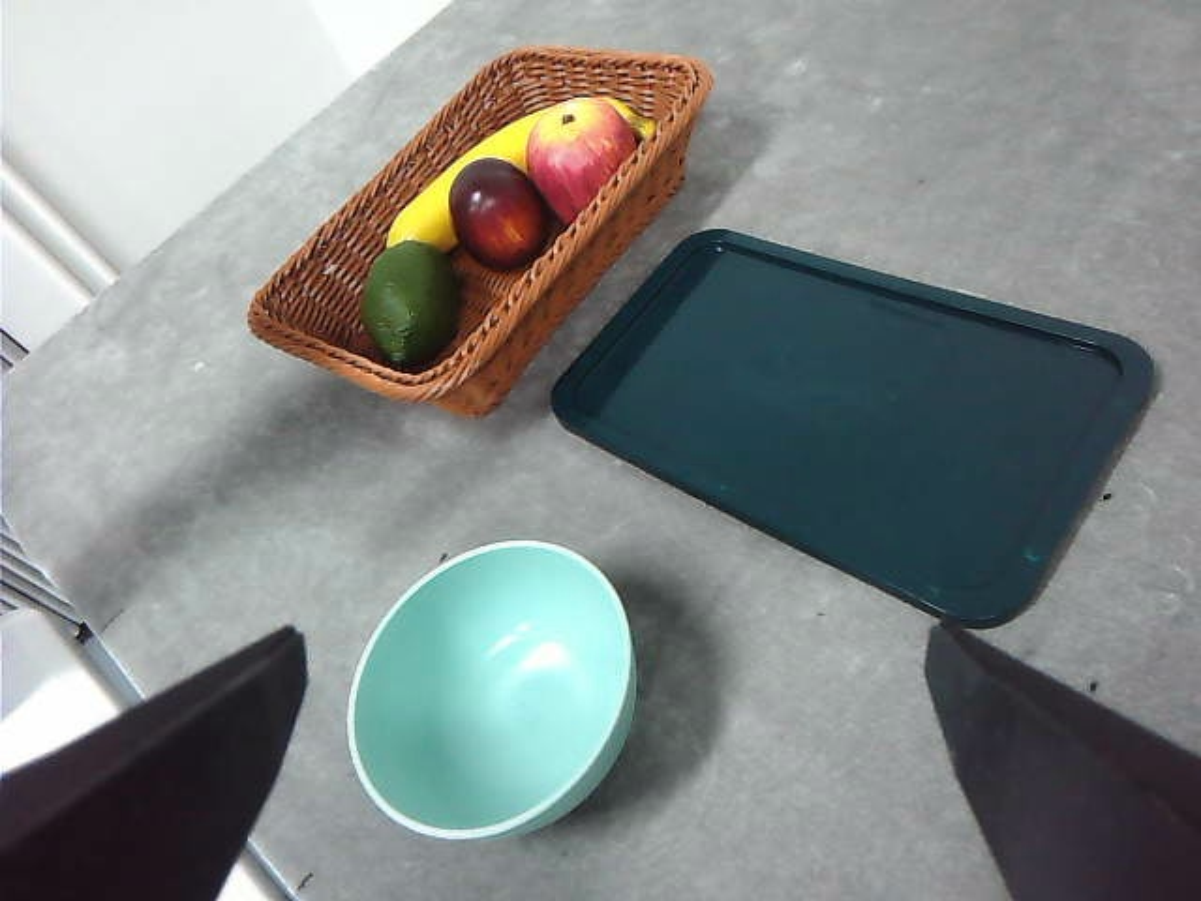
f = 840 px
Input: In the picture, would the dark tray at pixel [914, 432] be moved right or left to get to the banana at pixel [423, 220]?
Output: left
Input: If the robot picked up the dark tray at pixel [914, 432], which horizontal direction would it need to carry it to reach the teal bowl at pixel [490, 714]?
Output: left
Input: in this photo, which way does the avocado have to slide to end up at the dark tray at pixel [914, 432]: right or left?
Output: right
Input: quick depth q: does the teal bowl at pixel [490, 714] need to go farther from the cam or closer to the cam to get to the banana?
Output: farther
